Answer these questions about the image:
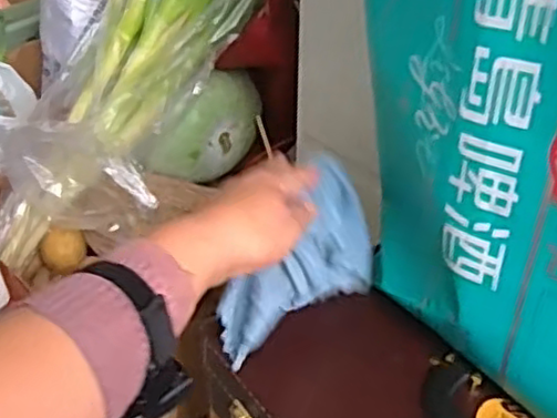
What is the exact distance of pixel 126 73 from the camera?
897 millimetres

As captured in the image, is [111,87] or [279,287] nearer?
[279,287]

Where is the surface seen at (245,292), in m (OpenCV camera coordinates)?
(-0.026, 0.063, 0.561)

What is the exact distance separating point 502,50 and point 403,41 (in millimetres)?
76

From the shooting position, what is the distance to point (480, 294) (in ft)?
1.613

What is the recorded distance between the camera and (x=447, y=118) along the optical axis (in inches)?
18.27

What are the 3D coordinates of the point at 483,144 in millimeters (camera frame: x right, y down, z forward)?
(114, -37, 448)

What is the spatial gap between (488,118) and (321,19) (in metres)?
0.389

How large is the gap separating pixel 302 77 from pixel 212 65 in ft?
0.373

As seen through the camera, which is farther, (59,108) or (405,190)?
(59,108)

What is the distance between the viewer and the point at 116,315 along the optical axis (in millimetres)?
372

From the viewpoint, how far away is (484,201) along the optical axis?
1.515 feet

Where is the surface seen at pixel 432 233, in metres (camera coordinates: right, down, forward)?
(0.097, 0.015, 0.506)

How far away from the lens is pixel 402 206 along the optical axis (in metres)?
0.550

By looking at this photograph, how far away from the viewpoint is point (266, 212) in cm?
49.0

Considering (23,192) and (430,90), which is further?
(23,192)

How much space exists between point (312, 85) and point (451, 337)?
15.14 inches

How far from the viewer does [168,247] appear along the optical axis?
0.421 m

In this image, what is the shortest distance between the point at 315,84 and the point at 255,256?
0.406 meters

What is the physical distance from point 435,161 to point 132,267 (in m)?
0.202

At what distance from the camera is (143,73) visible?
0.901 metres

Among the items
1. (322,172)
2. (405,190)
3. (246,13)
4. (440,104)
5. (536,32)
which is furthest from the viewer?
(246,13)

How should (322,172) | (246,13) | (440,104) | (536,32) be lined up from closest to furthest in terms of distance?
(536,32) < (440,104) < (322,172) < (246,13)
